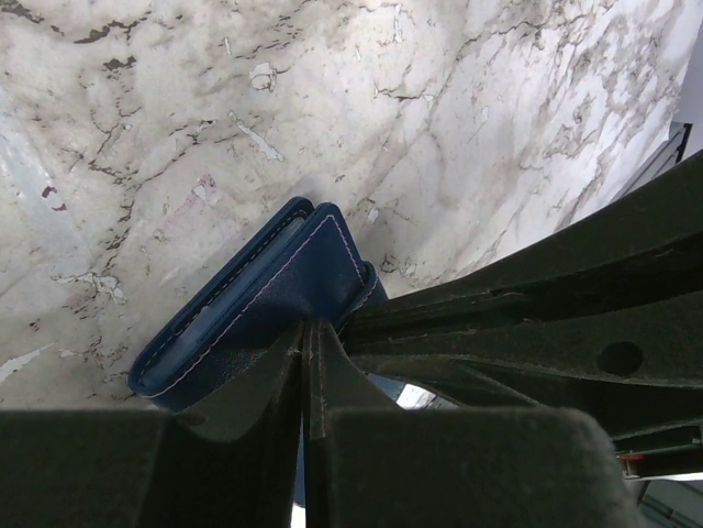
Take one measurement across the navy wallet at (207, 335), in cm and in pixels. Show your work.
Physical span ≈ 7.9 cm
Edge pixels: (129, 387), (351, 240)
Apparent span = sqrt((351 - 129)^2 + (387 - 240)^2) = 266 px
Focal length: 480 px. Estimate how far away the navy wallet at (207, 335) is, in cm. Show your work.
Depth = focal length * physical span / apparent span = 480 * 7.9 / 266 = 14.3 cm
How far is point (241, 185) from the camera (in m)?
0.13
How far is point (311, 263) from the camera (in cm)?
14.6
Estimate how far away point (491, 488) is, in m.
0.03
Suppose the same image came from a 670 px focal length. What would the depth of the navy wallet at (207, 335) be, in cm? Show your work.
Depth = focal length * physical span / apparent span = 670 * 7.9 / 266 = 19.9 cm
